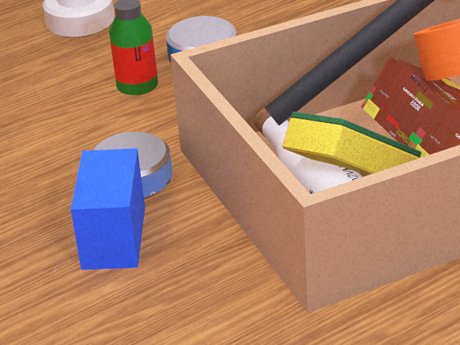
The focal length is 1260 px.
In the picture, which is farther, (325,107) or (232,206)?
(325,107)

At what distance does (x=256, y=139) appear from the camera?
3.813ft

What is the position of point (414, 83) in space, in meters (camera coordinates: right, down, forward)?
(0.184, -0.090, 1.261)

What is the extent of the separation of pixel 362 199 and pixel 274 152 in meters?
0.265

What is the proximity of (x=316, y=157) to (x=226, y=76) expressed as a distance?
0.579 ft

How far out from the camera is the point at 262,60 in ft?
4.387

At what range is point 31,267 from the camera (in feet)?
4.012

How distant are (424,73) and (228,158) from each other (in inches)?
8.61

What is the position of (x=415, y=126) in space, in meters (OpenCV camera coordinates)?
(0.184, -0.045, 1.245)

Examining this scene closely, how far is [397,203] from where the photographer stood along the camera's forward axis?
1.119m

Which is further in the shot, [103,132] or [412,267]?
[103,132]

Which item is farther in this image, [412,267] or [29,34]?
[29,34]

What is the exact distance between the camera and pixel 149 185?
1.290m

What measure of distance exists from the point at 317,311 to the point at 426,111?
0.238m

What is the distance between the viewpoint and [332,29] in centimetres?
135.5

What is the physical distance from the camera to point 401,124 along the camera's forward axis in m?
1.262

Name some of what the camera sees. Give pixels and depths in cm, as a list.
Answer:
- block (108, 209): 117.1 cm
- sponge (344, 144): 116.0 cm

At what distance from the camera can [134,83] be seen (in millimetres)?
1460
